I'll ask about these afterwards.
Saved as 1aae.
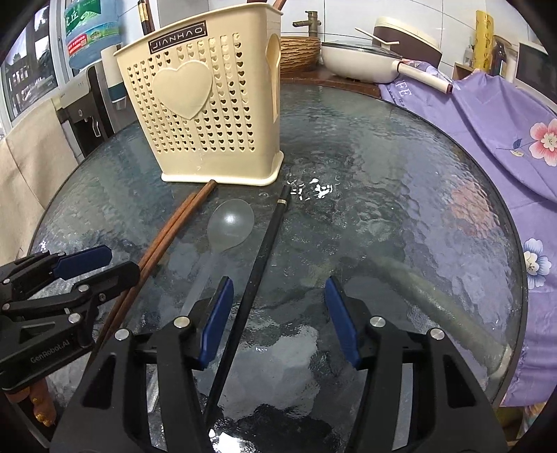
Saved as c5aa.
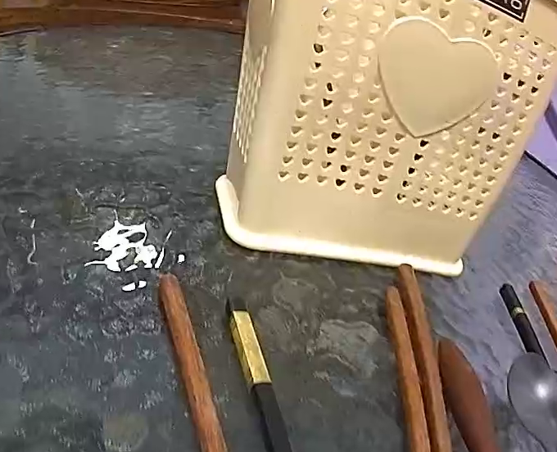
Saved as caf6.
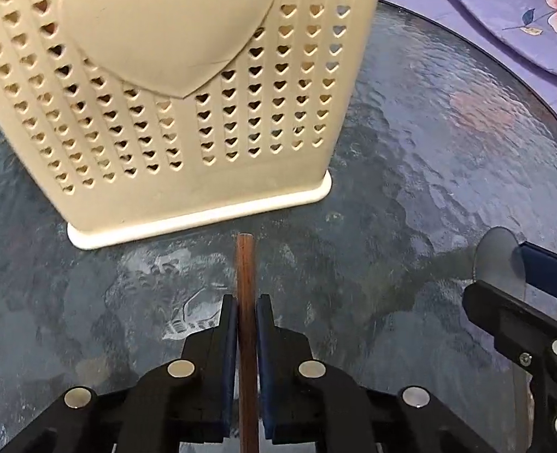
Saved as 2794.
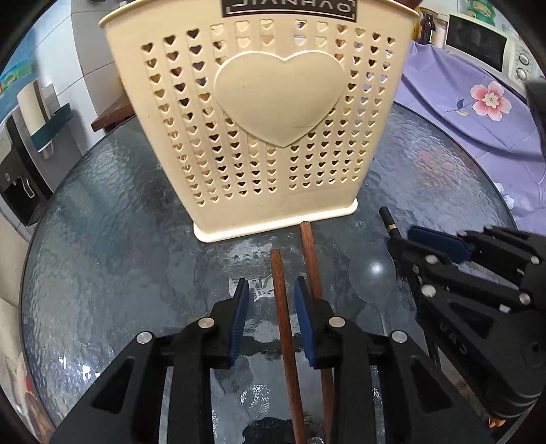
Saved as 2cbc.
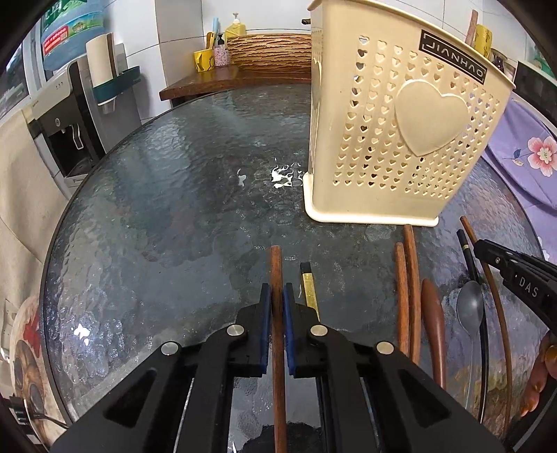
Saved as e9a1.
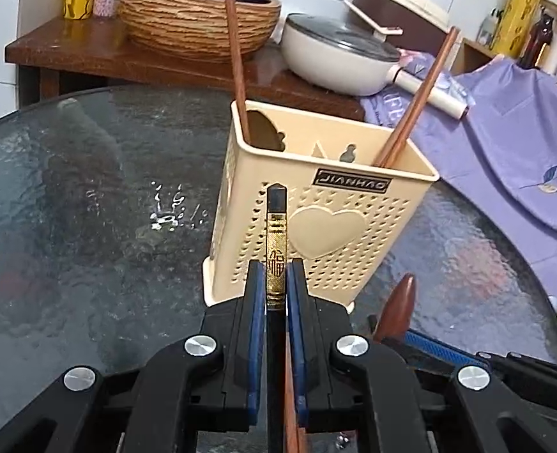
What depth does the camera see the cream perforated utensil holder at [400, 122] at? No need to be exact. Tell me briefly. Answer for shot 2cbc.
Looks like 4 inches.
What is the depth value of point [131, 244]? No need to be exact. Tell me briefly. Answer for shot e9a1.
Maybe 14 inches.
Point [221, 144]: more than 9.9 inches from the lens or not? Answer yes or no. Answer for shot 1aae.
no
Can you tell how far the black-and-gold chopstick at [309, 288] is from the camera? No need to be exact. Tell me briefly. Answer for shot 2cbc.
It's 5 inches away.
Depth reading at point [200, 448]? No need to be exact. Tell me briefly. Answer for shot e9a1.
About 9 inches from the camera.
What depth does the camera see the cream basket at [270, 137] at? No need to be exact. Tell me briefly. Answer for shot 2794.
It's about 4 inches away.
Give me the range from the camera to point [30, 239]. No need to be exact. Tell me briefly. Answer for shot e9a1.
It's 12 inches away.
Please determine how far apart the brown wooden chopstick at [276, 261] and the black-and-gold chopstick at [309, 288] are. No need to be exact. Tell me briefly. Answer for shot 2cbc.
About 1 inch apart.
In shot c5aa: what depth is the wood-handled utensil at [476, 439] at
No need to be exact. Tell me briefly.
6 inches.
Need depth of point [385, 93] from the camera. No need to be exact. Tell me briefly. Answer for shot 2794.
It's about 3 inches away.
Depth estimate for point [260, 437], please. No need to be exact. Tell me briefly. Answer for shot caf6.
4 inches.
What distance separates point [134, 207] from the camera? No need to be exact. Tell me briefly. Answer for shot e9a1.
I'd estimate 15 inches.
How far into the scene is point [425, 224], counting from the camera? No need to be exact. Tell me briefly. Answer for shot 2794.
I'd say 6 inches.
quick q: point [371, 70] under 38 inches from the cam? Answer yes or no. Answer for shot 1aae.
yes
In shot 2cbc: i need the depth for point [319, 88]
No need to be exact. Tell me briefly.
4 inches or so.
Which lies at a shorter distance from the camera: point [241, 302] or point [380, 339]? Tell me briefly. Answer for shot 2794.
Point [380, 339] is in front.
